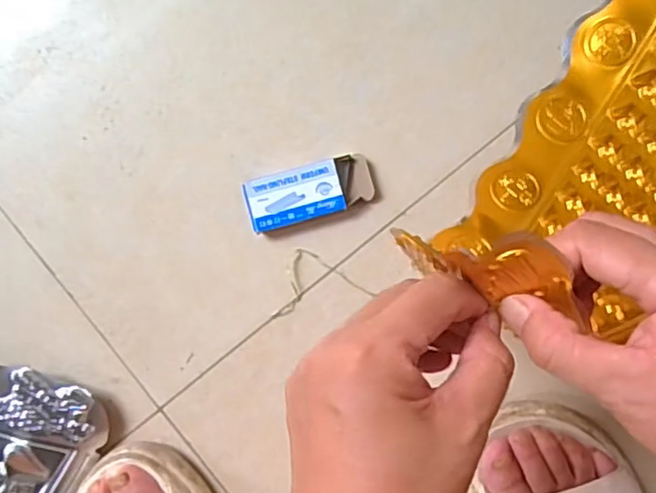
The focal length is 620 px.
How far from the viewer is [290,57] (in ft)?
1.55

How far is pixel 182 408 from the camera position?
47.1 centimetres

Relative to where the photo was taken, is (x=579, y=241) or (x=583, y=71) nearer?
(x=579, y=241)

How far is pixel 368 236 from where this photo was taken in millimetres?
466

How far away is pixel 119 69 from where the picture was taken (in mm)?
474

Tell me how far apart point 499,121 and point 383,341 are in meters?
0.29

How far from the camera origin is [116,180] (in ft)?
1.55

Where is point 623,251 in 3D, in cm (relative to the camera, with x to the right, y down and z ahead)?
(11.5, 0.2, 24.1)

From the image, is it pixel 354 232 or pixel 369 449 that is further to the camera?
pixel 354 232

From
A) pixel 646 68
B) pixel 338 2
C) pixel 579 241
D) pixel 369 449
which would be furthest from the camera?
pixel 338 2

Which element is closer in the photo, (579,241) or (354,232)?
(579,241)

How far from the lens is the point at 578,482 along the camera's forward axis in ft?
1.36

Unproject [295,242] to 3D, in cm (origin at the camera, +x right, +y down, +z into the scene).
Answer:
(-2.4, -0.3, 46.7)

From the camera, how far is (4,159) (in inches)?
18.69

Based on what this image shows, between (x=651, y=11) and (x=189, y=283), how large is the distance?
382 mm

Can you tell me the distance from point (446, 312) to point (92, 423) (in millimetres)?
324

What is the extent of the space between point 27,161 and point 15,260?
0.08 metres

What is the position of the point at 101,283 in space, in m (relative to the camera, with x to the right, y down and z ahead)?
(-0.173, 0.029, 0.472)

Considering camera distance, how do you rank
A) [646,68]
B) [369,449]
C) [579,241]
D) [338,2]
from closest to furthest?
[369,449], [579,241], [646,68], [338,2]

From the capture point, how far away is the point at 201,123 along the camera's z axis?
0.47 m

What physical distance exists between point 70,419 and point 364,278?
23.8cm

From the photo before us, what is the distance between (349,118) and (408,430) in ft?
0.96

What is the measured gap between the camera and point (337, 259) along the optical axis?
1.524 feet
